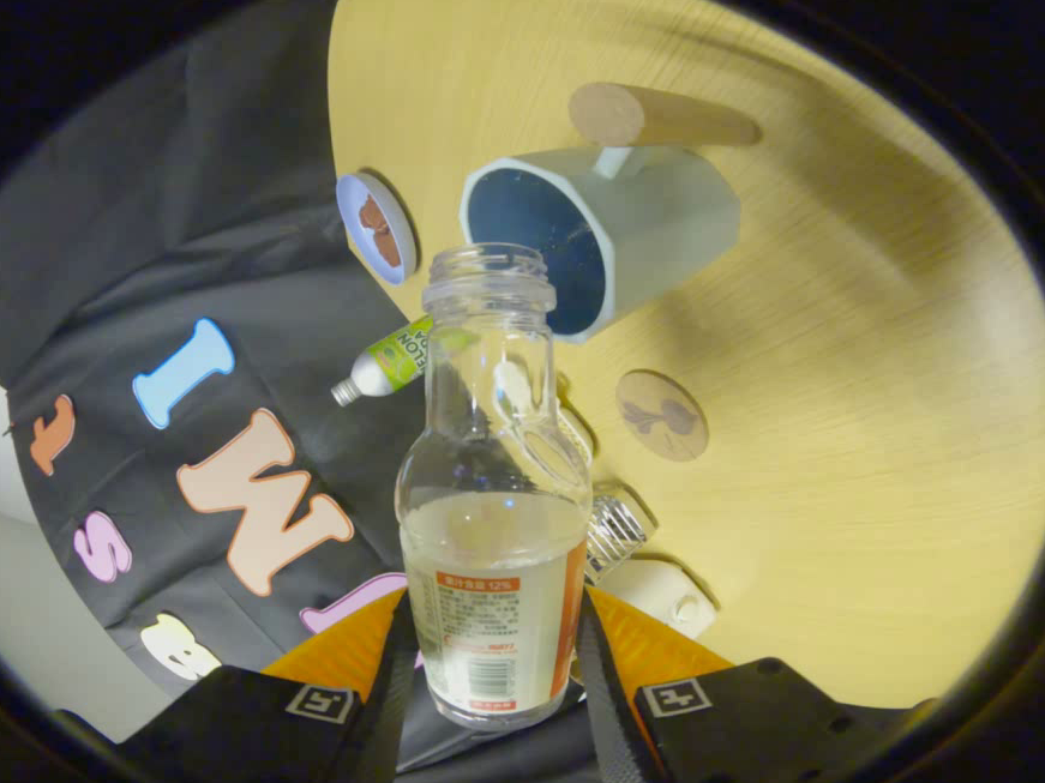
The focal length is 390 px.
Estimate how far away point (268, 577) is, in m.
0.663
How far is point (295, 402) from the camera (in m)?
0.701
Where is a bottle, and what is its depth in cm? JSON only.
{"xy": [493, 486], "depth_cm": 9.9}
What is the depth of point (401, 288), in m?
0.548
